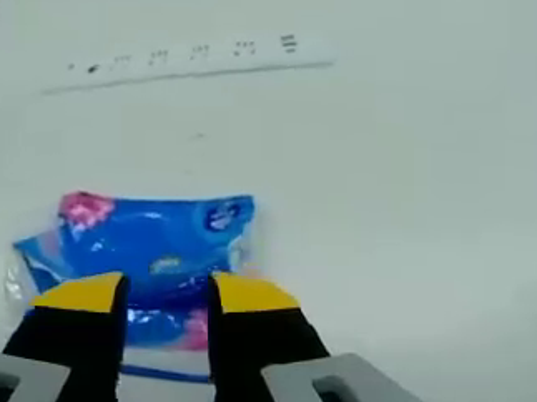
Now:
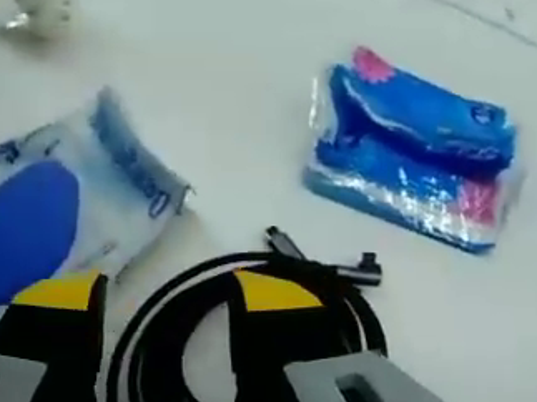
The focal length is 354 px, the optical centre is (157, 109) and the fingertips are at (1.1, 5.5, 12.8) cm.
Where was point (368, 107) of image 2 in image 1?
[57, 273]
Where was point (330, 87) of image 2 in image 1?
[25, 261]
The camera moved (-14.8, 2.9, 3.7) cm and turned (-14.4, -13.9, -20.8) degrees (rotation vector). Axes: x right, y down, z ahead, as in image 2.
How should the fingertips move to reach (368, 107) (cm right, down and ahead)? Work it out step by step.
Match in image 1: (57, 273)
Lens distortion: too large to triangulate
Depth ≈ 17.0 cm
Right of the camera ≈ 11.6 cm
Down from the camera ≈ -0.1 cm
From the fingertips = (right, down, depth) − fingertips = (11.6, -0.1, 17.0) − (1.1, 5.5, 12.8) = (10.5, -5.6, 4.2) cm
Between the fingers? no
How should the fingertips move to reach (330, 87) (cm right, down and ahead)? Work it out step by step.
Match in image 1: (25, 261)
Lens distortion: too large to triangulate
Depth ≈ 18.3 cm
Right of the camera ≈ 9.8 cm
Down from the camera ≈ -1.3 cm
From the fingertips = (right, down, depth) − fingertips = (9.8, -1.3, 18.3) − (1.1, 5.5, 12.8) = (8.7, -6.8, 5.5) cm
Between the fingers? no
